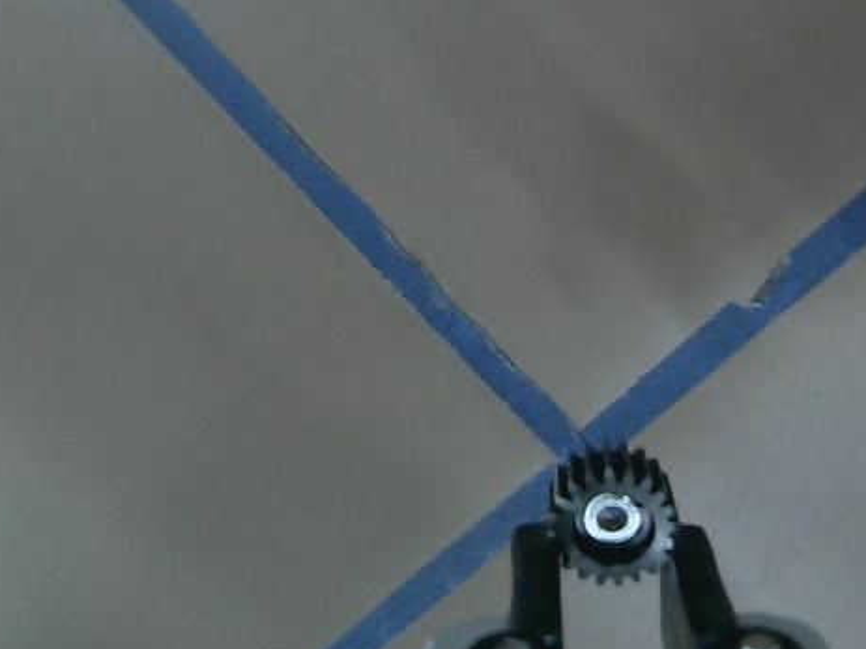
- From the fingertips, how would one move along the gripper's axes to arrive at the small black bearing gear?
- 1mm right, 14mm up and 0mm forward.
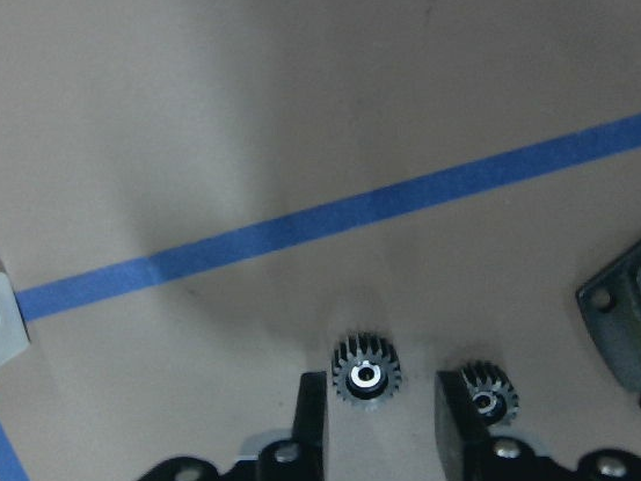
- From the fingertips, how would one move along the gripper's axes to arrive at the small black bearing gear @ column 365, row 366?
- 4mm left, 8mm up and 10mm forward.
